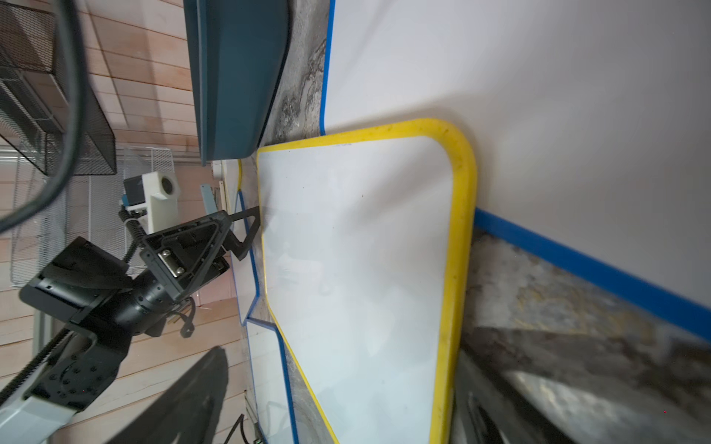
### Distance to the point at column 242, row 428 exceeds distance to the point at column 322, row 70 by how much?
51 centimeters

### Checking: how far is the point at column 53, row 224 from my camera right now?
59 centimeters

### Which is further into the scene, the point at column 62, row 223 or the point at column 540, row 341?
the point at column 62, row 223

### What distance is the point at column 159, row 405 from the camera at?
7 centimeters

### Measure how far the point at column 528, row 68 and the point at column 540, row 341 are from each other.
8 centimeters

